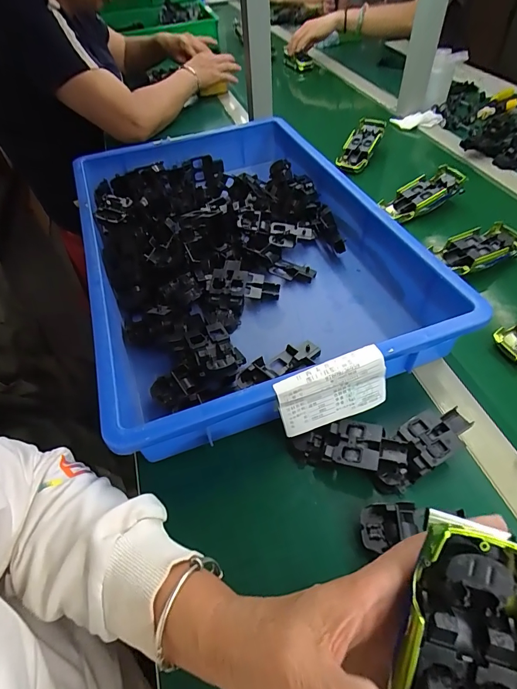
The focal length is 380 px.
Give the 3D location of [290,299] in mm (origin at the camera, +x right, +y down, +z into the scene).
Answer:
(40, -57, 483)

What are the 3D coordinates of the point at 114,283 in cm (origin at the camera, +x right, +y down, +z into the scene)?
(-18.0, -7.6, 47.5)

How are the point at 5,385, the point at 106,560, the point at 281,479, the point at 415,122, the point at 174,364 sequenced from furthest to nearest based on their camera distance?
the point at 5,385
the point at 415,122
the point at 174,364
the point at 281,479
the point at 106,560

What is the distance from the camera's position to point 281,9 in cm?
180.3

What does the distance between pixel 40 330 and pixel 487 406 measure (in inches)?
55.33

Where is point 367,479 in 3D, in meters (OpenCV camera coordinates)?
(0.100, 0.124, 0.349)

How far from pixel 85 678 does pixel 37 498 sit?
0.14m

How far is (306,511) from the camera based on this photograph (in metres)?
0.33

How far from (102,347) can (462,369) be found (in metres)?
0.38

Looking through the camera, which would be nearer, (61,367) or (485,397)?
(485,397)

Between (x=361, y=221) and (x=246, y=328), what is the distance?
0.22 meters

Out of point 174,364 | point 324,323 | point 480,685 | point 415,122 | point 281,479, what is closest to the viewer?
point 480,685

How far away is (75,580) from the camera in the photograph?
252 mm

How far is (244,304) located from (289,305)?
57 mm

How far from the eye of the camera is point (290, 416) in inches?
13.43

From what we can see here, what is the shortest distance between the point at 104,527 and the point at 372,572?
172 mm

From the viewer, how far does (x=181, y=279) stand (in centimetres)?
45.7

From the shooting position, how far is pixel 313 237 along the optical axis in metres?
0.55

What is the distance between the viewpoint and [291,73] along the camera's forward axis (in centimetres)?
116.4

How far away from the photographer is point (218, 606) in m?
0.21

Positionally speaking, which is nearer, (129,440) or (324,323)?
(129,440)

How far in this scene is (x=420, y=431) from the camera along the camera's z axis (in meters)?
0.34

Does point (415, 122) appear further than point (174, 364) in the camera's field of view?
Yes
